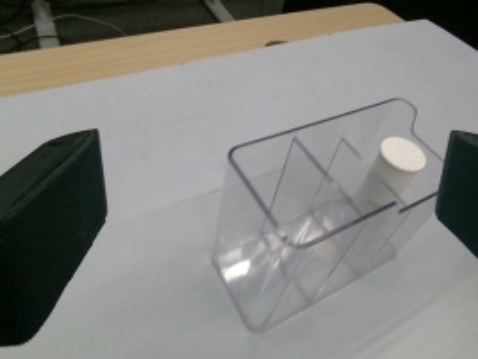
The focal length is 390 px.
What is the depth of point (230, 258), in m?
0.239
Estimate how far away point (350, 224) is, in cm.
16.8
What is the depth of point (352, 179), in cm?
23.8
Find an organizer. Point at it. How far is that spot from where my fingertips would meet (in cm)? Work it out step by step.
Where the fingertips would meet: at (280, 151), depth ≈ 11.2 cm
Organizer: at (305, 259), depth ≈ 16.7 cm
Forward = object depth − fingertip depth = 16.7 − 11.2 = 5.5 cm
Right of the fingertips ≈ 1.6 cm
Down from the fingertips ≈ 4.7 cm
Straight-line distance = √(forward² + right² + down²) = √(5.5² + 1.6² + 4.7²) = 7.4 cm
